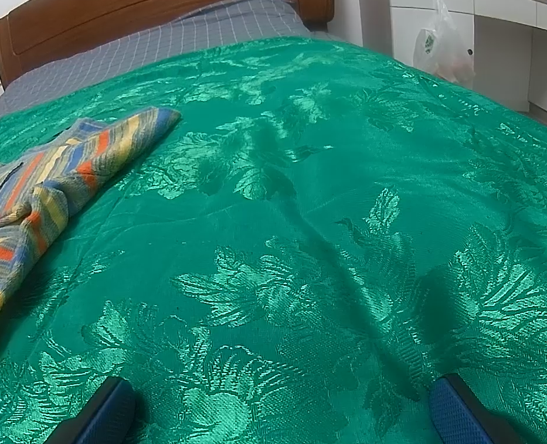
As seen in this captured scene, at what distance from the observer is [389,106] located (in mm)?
259

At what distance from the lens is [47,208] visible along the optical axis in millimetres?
178

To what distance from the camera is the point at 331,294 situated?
11.8 centimetres

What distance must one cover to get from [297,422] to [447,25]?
156.5cm

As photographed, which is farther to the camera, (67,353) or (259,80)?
(259,80)

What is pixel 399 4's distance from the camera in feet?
3.91

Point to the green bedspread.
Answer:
(334,226)

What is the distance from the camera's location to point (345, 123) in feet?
0.80

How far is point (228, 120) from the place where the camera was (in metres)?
0.29

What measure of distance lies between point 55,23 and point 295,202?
6.405ft

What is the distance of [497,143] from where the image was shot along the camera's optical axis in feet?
0.64

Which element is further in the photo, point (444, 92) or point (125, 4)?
point (125, 4)

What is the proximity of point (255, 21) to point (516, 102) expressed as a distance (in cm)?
164.3

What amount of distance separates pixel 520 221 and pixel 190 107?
31.1 centimetres

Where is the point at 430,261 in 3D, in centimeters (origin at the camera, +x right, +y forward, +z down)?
(5.7, 12.2, 1.3)

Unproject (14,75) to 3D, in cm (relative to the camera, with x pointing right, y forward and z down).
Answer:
(-138.3, 147.9, -85.4)

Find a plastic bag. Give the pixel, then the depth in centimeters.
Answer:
(442, 45), 120.5 centimeters

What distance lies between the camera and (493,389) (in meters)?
0.08

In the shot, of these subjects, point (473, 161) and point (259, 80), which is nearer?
point (473, 161)
